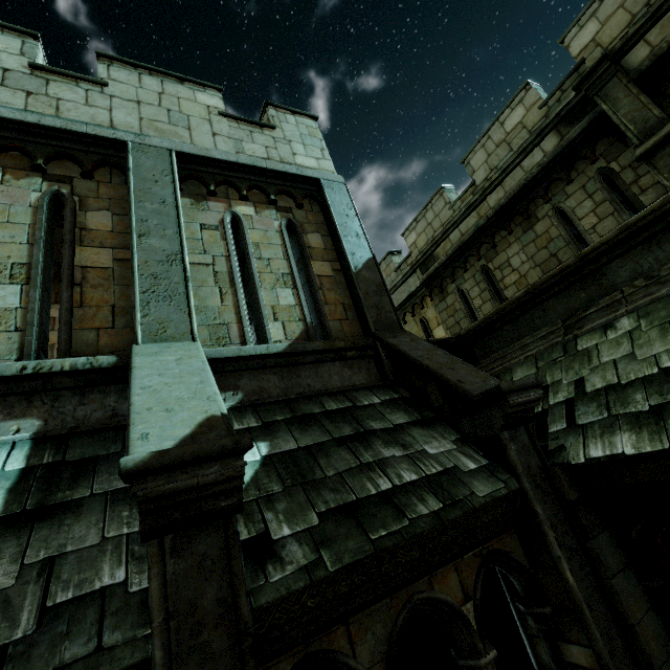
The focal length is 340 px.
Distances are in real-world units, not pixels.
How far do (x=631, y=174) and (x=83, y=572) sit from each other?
9687 millimetres

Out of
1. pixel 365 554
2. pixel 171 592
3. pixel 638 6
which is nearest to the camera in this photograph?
pixel 171 592

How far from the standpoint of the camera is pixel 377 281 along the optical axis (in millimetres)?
5820

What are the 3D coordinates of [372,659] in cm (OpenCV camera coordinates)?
(27, 235, 243)

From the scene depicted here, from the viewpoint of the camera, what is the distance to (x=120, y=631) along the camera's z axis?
6.00 feet

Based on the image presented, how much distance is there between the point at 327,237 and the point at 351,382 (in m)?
2.85

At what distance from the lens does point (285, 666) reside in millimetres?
2213

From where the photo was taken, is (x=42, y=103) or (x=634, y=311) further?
(x=42, y=103)

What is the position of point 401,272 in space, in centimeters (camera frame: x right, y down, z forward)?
(241, -226, 1214)

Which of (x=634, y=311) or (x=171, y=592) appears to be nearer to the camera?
(x=171, y=592)

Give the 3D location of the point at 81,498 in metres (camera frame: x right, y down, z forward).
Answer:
(-1.91, 1.23, 2.52)

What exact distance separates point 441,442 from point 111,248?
4.76m

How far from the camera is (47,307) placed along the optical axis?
3863 mm

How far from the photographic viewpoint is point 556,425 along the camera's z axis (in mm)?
3811

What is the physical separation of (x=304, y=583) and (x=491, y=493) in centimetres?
196

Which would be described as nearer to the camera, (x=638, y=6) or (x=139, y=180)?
(x=139, y=180)

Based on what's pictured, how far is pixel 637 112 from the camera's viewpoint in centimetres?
615

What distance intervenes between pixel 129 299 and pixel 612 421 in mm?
5479

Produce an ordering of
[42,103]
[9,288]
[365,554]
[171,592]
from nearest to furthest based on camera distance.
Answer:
[171,592], [365,554], [9,288], [42,103]

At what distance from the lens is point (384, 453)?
348cm

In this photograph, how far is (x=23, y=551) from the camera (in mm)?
2131

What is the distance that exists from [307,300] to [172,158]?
9.81ft

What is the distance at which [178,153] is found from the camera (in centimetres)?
531
